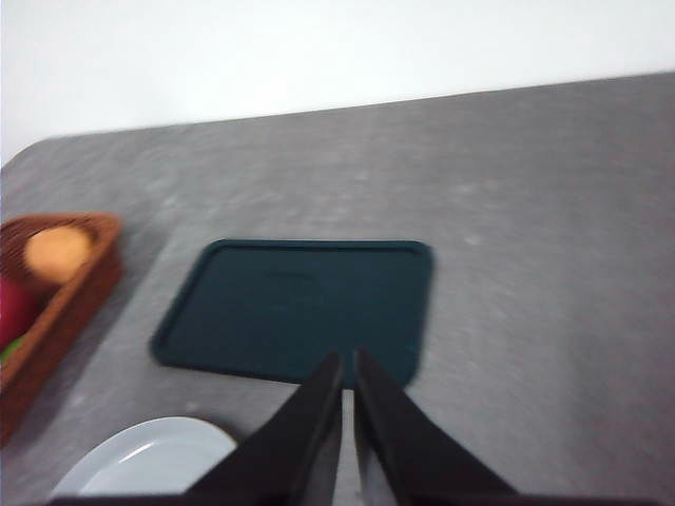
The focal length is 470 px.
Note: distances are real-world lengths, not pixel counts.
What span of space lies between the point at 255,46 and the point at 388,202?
0.33 metres

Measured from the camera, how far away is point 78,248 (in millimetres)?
520

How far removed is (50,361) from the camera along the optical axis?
0.48 metres

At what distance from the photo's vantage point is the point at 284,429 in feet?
0.27

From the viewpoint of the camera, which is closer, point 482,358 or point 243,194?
point 482,358

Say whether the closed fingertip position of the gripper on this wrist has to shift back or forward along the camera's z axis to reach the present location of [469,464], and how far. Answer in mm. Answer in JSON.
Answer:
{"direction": "back", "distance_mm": 51}

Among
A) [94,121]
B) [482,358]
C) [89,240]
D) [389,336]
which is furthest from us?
[94,121]

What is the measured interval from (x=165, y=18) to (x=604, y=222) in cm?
63.5

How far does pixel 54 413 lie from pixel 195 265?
0.638 feet

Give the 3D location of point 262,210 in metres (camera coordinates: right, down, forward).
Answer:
(-0.104, -0.052, 0.592)

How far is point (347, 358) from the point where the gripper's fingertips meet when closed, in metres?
0.29

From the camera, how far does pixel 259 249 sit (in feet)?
1.76

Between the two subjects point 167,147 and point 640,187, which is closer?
point 640,187

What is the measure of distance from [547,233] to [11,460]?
0.54m

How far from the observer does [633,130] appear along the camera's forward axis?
53.0cm

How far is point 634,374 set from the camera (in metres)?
0.35

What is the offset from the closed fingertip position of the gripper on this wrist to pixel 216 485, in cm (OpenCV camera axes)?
(-1.9, 0.4, -5.5)

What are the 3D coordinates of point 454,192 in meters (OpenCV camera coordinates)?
(0.121, -0.066, 0.531)

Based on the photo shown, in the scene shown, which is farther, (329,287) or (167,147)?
(167,147)

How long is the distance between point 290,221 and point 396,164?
0.15 m

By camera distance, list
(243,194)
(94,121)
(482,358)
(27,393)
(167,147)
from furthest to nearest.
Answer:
(94,121), (167,147), (243,194), (27,393), (482,358)

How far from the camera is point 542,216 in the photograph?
1.558 ft

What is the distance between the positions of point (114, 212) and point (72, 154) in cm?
25.2

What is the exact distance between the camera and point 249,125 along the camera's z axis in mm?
753

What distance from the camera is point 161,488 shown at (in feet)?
1.21

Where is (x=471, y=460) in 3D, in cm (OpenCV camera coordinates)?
(2.0, 3.2, 7.4)

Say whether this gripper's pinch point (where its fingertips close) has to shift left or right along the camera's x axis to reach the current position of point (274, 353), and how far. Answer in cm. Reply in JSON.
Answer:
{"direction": "left", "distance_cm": 6.6}
